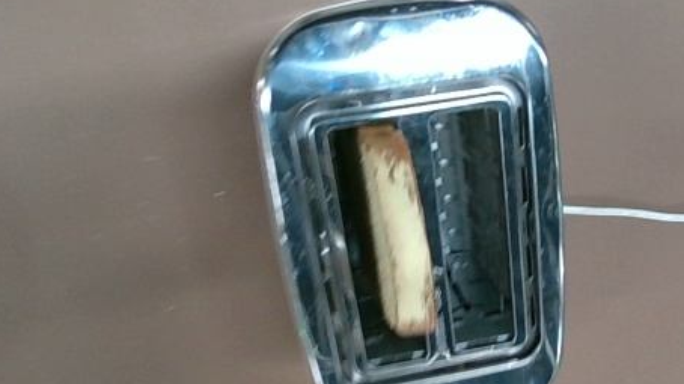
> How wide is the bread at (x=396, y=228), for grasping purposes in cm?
Roughly 2.9cm.
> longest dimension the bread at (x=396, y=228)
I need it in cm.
Roughly 11.2cm.
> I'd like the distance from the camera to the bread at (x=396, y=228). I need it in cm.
Roughly 29.3cm.
